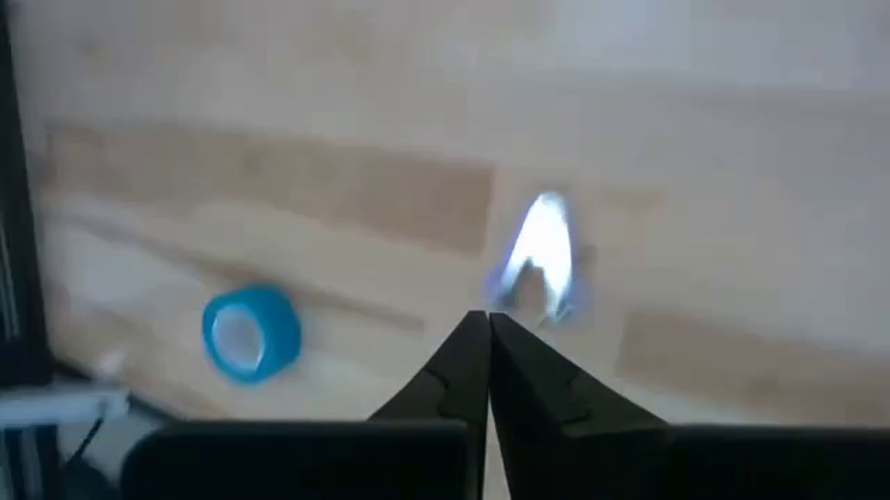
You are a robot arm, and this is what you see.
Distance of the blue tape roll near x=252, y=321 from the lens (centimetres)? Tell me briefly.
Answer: About 27.5 cm.
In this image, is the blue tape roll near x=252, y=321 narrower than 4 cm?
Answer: No.
